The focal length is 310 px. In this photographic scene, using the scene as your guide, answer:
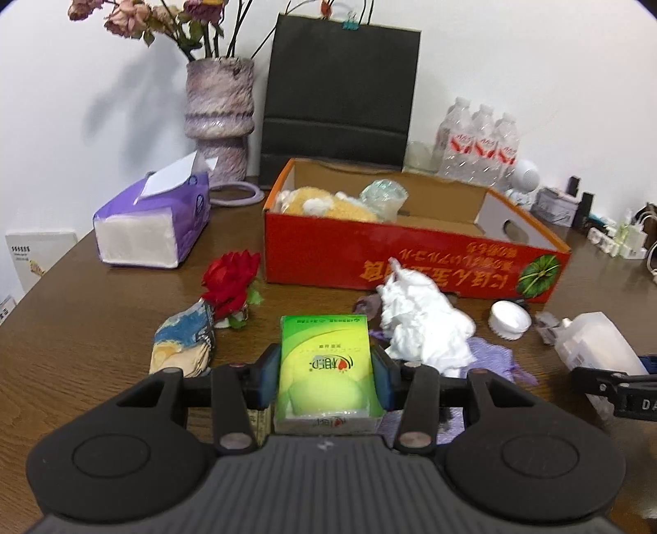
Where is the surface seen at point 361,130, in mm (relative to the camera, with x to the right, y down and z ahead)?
(59, -248, 476)

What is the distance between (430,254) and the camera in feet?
0.84

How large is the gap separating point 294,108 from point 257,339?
0.40m

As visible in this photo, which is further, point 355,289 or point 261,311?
point 355,289

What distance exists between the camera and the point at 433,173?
0.57 metres

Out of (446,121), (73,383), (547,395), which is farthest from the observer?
(446,121)

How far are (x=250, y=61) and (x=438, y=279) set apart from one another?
1.531ft

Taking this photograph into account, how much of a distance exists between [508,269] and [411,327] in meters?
0.15

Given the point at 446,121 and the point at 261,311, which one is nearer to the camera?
the point at 261,311

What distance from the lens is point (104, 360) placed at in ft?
0.58

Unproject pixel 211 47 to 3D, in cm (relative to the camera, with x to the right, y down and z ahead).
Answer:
(-18.6, -37.0, 36.6)

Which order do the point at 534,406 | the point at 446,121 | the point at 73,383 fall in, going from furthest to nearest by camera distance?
the point at 446,121 > the point at 73,383 > the point at 534,406

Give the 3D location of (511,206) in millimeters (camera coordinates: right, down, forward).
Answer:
(268, -101, 380)

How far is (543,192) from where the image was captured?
2.079 ft

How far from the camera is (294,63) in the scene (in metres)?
0.41

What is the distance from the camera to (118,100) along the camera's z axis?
49.1 cm

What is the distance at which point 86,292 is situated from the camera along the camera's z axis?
0.23m

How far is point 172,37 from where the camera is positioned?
1.117 ft

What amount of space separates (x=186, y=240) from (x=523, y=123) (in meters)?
0.75

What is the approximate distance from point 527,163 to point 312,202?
59.0 cm

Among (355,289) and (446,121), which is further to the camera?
(446,121)

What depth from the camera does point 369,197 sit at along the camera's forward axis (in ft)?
1.31

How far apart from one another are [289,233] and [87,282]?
8.73 inches
